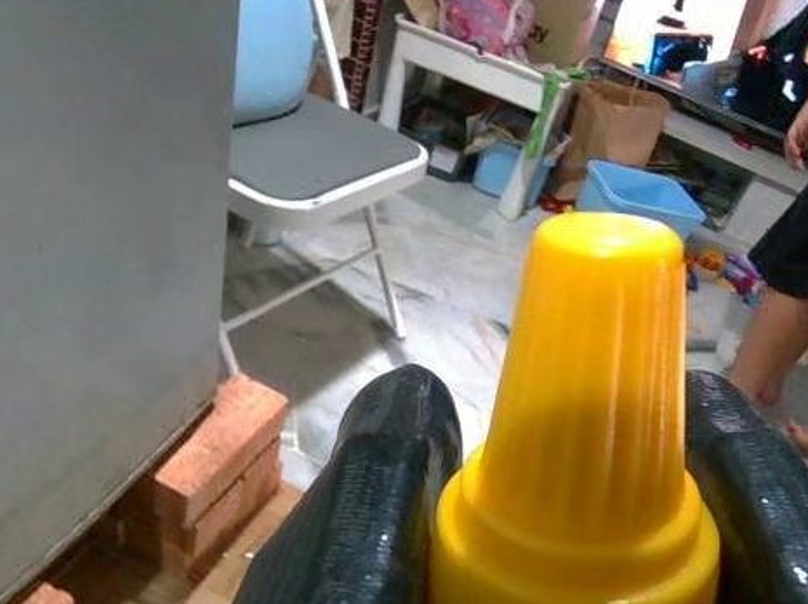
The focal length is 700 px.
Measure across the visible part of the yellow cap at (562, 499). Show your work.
Actual size ≈ 2.6 cm
Edge pixels: (442, 495), (706, 504)
Size in the image = sqrt((706 - 442)^2 + (504 - 495)^2) = 264 px
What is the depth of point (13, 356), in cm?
50.4
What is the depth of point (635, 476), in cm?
6.2
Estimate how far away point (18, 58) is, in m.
0.411
